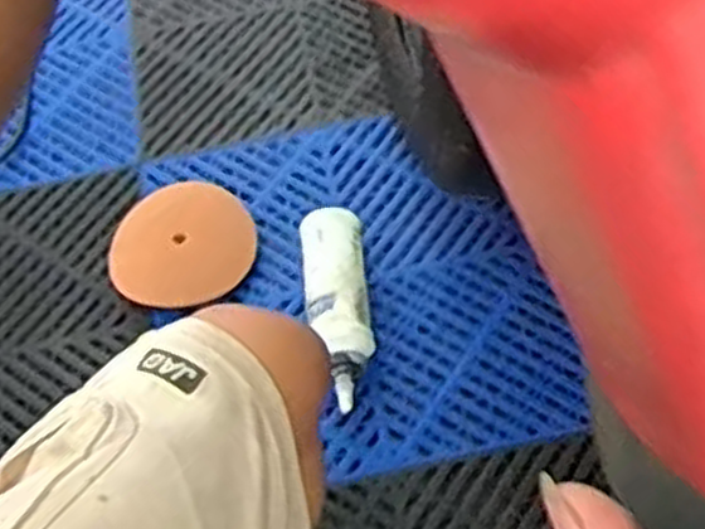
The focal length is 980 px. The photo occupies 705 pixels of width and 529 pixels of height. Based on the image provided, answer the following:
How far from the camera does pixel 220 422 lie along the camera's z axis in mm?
539

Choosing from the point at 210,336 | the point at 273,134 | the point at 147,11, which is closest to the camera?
the point at 210,336

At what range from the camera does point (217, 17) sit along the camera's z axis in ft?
3.943

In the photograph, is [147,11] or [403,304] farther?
[147,11]

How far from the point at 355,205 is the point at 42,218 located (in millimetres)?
341

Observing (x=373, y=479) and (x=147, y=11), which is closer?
(x=373, y=479)

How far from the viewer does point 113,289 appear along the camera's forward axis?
1010 mm

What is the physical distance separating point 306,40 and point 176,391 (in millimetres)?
705

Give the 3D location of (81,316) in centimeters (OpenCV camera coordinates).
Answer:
(-27.5, 5.3, 100.7)

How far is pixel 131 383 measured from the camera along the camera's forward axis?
557mm

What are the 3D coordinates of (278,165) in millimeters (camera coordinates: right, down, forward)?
(-80, -108, 1074)

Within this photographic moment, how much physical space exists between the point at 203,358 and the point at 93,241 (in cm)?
52.0

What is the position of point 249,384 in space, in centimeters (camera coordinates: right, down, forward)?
(-5.8, 6.8, 55.9)

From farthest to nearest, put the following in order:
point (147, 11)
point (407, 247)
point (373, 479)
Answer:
point (147, 11), point (407, 247), point (373, 479)

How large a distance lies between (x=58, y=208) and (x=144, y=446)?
60.9cm

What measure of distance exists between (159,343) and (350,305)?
0.336m

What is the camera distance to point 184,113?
1140 mm

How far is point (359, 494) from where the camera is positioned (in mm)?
870

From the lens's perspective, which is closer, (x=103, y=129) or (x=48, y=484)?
(x=48, y=484)

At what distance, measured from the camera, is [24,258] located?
1.049m

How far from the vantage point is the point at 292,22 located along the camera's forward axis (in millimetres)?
1186

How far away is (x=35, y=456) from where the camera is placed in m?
0.538

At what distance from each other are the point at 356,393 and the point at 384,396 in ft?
0.086
